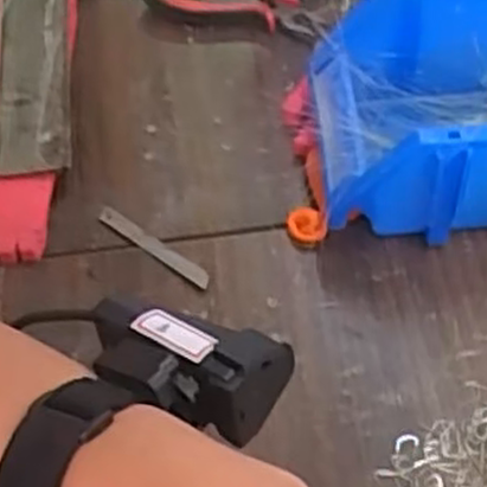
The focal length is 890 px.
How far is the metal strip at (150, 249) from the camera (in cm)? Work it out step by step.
Edges: (99, 213), (208, 286)
Actual size ≈ 7.0 cm
Size in the image = √((208 − 99)² + (286 − 213)²) = 131 px
Depth = focal length × actual size ÷ size in the image = 890 × 7.0 ÷ 131 = 47.6 cm
